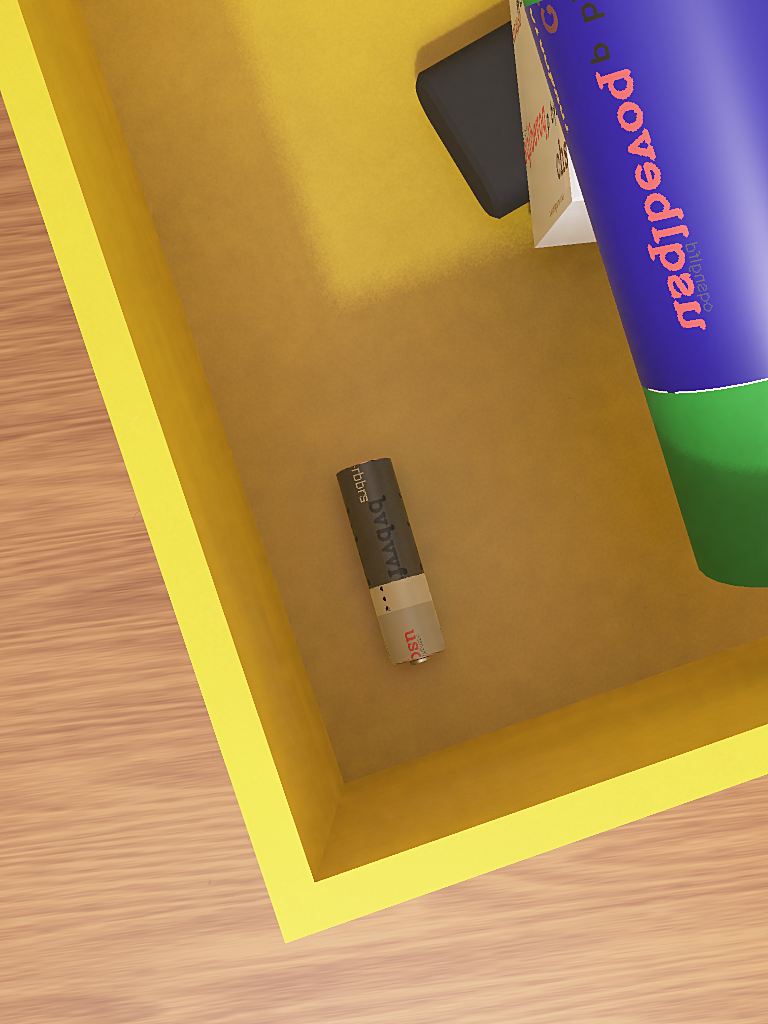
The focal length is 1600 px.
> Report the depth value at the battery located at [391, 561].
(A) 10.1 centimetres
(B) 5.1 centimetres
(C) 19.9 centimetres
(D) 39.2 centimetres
(D)
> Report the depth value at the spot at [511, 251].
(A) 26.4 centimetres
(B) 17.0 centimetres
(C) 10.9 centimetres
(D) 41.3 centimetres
(D)
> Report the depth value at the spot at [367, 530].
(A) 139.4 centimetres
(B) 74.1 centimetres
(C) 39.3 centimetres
(C)
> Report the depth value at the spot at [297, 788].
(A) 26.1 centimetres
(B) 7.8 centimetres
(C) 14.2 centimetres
(A)
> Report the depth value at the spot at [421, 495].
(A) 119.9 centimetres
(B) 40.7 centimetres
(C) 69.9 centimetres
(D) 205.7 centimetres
(B)
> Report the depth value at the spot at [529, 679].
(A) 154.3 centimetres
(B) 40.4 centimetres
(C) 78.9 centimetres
(B)
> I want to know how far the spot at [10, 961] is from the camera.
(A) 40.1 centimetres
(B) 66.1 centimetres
(A)
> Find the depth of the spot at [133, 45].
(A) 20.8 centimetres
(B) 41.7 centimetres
(B)
